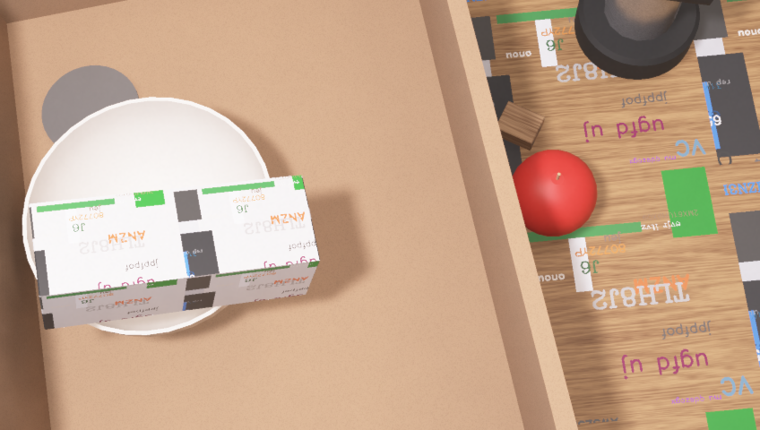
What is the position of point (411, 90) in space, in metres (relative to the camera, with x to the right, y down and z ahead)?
(0.028, -0.110, 1.028)

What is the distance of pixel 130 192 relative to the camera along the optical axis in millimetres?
995

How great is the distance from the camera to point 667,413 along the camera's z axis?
930mm

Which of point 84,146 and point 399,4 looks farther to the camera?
point 399,4

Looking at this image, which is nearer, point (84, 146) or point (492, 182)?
point (492, 182)

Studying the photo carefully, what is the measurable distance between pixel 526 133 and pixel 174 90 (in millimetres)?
314

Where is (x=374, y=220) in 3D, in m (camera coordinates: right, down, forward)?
(-0.005, 0.005, 0.988)

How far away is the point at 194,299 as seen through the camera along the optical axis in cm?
84.6

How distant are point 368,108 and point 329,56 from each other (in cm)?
6.2

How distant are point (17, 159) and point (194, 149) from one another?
0.514ft

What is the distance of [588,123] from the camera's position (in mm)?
1015

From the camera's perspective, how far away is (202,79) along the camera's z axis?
1.04 m

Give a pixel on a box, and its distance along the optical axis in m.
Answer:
[172, 250], 0.809 m

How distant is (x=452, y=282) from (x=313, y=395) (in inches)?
5.82

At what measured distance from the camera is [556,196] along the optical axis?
925 millimetres

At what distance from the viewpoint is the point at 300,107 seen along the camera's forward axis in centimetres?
102.5

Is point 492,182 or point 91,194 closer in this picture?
point 492,182

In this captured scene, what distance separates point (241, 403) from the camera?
3.084 ft
